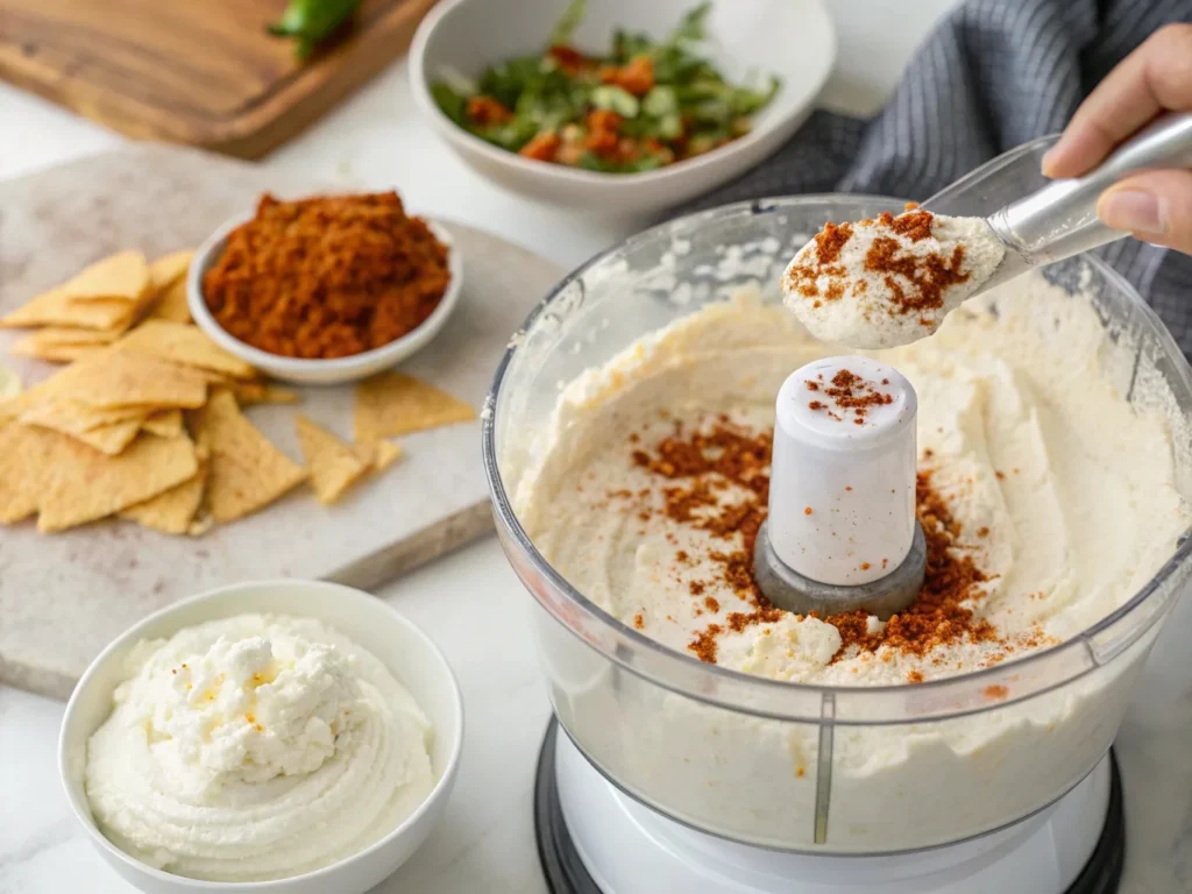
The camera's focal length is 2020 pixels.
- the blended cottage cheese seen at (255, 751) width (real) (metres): 0.093
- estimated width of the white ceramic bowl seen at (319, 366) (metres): 0.091
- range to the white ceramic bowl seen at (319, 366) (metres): 0.724
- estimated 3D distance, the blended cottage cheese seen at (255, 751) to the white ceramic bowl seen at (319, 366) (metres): 0.217
